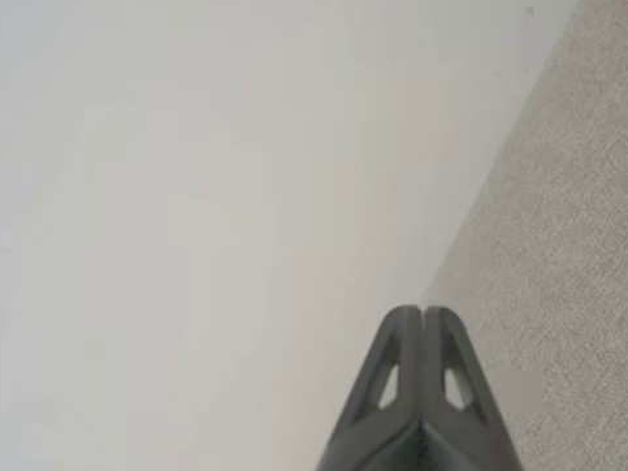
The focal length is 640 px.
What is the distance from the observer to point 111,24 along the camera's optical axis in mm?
512

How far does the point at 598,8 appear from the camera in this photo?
0.295m

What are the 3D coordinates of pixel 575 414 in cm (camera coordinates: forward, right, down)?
(22.5, 9.5, 6.6)

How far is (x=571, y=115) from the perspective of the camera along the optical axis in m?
0.293

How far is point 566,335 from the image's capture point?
0.244 m

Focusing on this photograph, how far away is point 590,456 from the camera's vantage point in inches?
8.30

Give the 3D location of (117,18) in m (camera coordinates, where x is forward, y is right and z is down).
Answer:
(0.510, -0.149, -0.167)

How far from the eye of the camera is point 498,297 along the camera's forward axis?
312mm

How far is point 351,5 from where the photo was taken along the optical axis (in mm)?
507

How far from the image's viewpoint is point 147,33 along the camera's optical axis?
1.694ft

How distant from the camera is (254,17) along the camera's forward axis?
0.510 m

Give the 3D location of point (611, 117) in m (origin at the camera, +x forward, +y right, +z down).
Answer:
(0.255, 0.126, -0.050)
